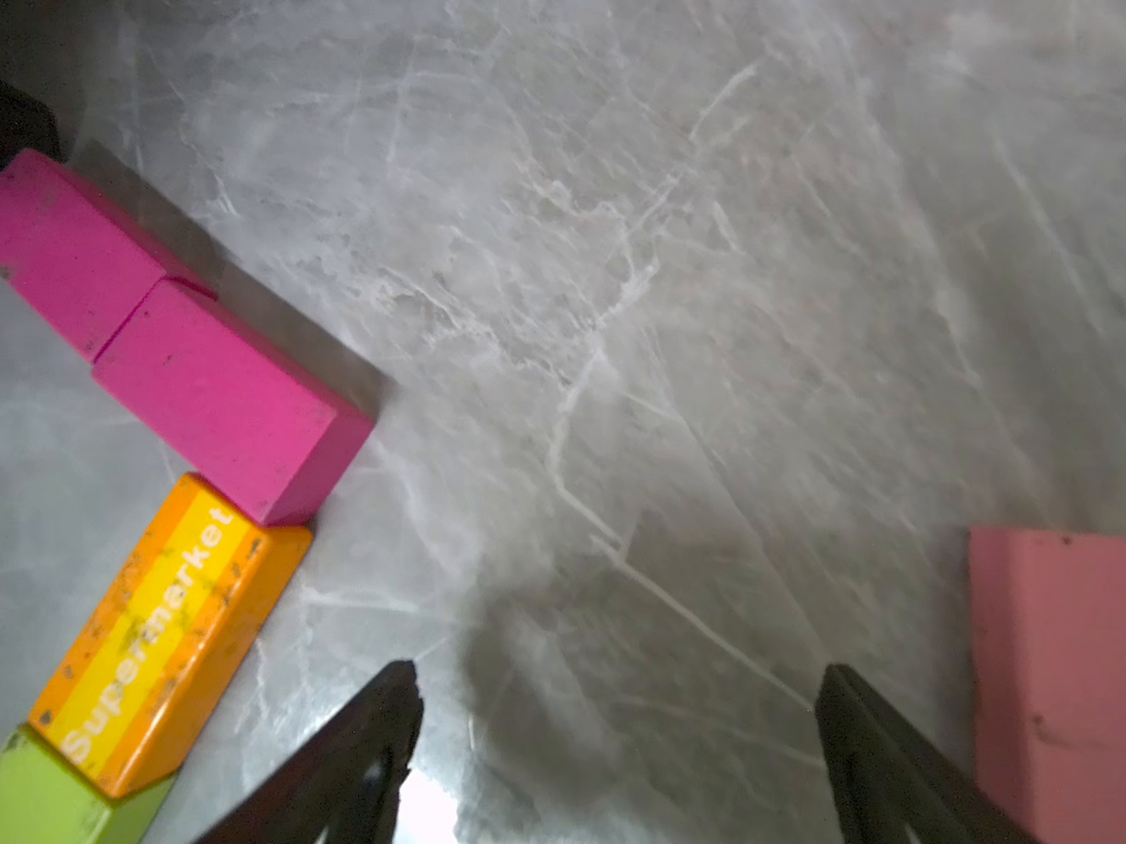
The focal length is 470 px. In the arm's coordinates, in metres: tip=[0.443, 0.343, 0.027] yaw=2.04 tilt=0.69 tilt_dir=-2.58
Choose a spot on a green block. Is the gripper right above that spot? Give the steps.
Green block: at (57, 816)
Going straight down, the gripper lands at: (625, 675)
Gap right in the image ≈ -0.117 m
Gap up in the image ≈ -0.025 m
Image right, in the arm's axes = (cos(yaw), sin(yaw)) = (cos(2.04), sin(2.04)) = (-0.452, 0.892)
Image up, in the arm's axes = (-sin(yaw), cos(yaw)) = (-0.892, -0.452)
Move = gap right × image right + gap up × image up = -0.117 × (-0.452, 0.892) + (-0.025) × (-0.892, -0.452) = (0.075, -0.093) m
Goal = tip + move = (0.443, 0.343) + (0.075, -0.093) = (0.518, 0.250) m
Distance to move = √(0.075² + (-0.093)²) = 0.119 m
Lined up (within 0.02 m)? 0.119 ≥ 0.02, so no
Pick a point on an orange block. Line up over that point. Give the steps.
Orange block: at (132, 693)
Going straight down, the gripper lands at: (625, 675)
Gap right in the image ≈ -0.104 m
Gap up in the image ≈ -0.002 m
Image right, in the arm's axes = (cos(yaw), sin(yaw)) = (cos(2.04), sin(2.04)) = (-0.452, 0.892)
Image up, in the arm's axes = (-sin(yaw), cos(yaw)) = (-0.892, -0.452)
Move = gap right × image right + gap up × image up = -0.104 × (-0.452, 0.892) + (-0.002) × (-0.892, -0.452) = (0.049, -0.092) m
Goal = tip + move = (0.443, 0.343) + (0.049, -0.092) = (0.492, 0.251) m
Distance to move = √(0.049² + (-0.092)²) = 0.104 m
Already lined up (within 0.02 m)? 0.104 ≥ 0.02, so no
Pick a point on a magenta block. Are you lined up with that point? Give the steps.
Magenta block: at (67, 247)
Going straight down, the gripper lands at: (625, 675)
Gap right in the image ≈ -0.143 m
Gap up in the image ≈ 0.095 m
Image right, in the arm's axes = (cos(yaw), sin(yaw)) = (cos(2.04), sin(2.04)) = (-0.452, 0.892)
Image up, in the arm's axes = (-sin(yaw), cos(yaw)) = (-0.892, -0.452)
Move = gap right × image right + gap up × image up = -0.143 × (-0.452, 0.892) + 0.095 × (-0.892, -0.452) = (-0.020, -0.170) m
Goal = tip + move = (0.443, 0.343) + (-0.020, -0.170) = (0.423, 0.173) m
Distance to move = √((-0.020)² + (-0.170)²) = 0.171 m
Lined up (within 0.02 m)? 0.171 ≥ 0.02, so no
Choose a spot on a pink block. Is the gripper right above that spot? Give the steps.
Pink block: at (1084, 757)
Going straight down, the gripper lands at: (625, 675)
Gap right in the image ≈ 0.083 m
Gap up in the image ≈ -0.006 m
Image right, in the arm's axes = (cos(yaw), sin(yaw)) = (cos(2.04), sin(2.04)) = (-0.452, 0.892)
Image up, in the arm's axes = (-sin(yaw), cos(yaw)) = (-0.892, -0.452)
Move = gap right × image right + gap up × image up = 0.083 × (-0.452, 0.892) + (-0.006) × (-0.892, -0.452) = (-0.032, 0.077) m
Goal = tip + move = (0.443, 0.343) + (-0.032, 0.077) = (0.411, 0.420) m
Distance to move = √((-0.032)² + 0.077²) = 0.083 m
Lined up (within 0.02 m)? 0.083 ≥ 0.02, so no
